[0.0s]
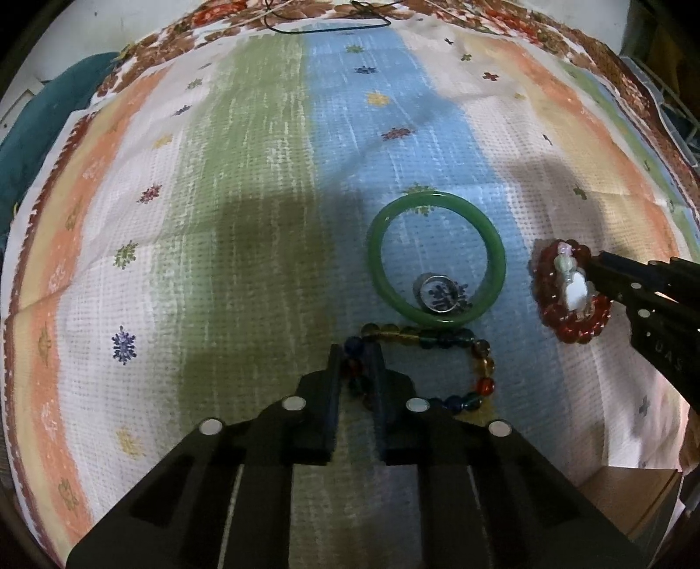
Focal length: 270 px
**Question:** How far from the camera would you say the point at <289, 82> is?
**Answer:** 7.5 in or so.

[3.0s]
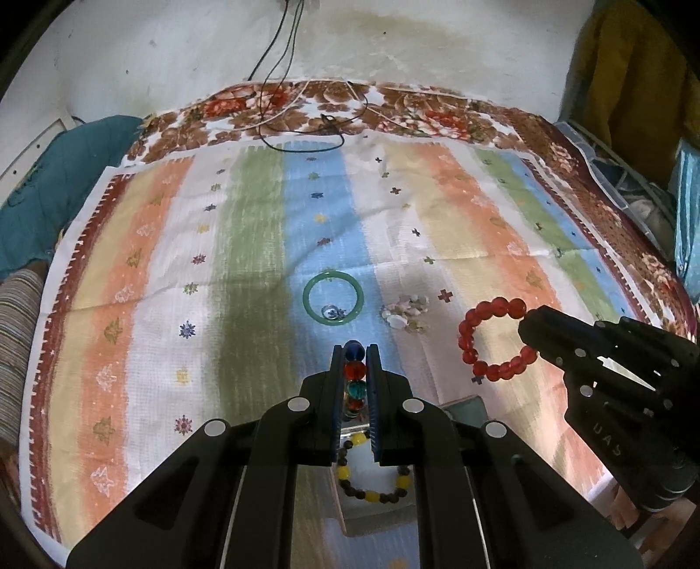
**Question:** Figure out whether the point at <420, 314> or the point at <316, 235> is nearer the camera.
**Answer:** Closer: the point at <420, 314>

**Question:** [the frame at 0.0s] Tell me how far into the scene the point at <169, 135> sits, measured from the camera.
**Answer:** That's 6.7 in.

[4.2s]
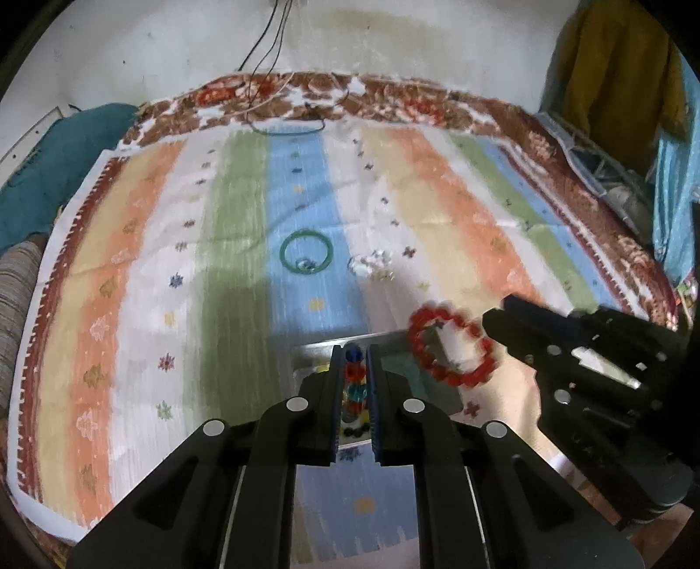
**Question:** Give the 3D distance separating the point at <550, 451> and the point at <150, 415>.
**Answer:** About 18.7 in, straight-line.

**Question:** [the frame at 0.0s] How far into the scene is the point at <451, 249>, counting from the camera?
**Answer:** Approximately 5.2 in.

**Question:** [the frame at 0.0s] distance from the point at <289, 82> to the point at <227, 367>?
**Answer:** Looks like 9.5 in.

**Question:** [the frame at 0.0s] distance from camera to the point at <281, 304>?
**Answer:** Approximately 4.9 in.

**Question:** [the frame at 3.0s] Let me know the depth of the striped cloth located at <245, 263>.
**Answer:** Estimated at 13.6 in.

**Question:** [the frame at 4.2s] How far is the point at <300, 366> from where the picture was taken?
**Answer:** I'd estimate 10.6 in.

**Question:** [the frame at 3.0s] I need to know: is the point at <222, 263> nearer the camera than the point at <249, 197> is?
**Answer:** Yes

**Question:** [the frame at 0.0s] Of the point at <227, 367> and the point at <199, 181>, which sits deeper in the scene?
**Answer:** The point at <199, 181> is the more distant one.

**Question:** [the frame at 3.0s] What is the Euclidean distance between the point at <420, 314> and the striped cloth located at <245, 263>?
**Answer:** That's roughly 9.4 in.

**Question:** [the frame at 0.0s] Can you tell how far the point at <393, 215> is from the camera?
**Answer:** It's 5.5 in away.

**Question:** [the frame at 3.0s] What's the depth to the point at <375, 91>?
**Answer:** Looks like 26.3 in.

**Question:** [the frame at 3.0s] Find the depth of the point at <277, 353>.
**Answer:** Maybe 11.0 in.

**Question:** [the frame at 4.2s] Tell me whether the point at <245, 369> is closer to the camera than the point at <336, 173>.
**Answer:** Yes

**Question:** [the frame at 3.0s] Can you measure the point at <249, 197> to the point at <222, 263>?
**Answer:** Approximately 5.9 in.

